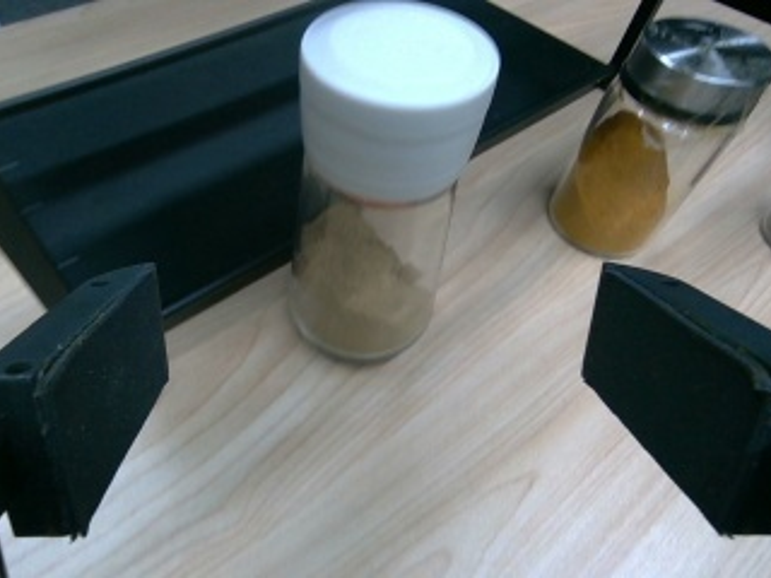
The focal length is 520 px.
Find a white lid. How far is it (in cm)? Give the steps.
Pixel: (396, 56)
Opposite edges: (302, 101), (487, 101)
Span in the image = 487 - 302 = 185 px
Real span ≈ 5.2 cm
Depth = focal length × real span / span in the image = 520 × 5.2 / 185 = 14.6 cm
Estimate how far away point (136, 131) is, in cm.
31.2
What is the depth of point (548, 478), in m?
0.200
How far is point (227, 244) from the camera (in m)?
0.257
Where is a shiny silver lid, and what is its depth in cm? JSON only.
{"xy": [702, 66], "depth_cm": 21.5}
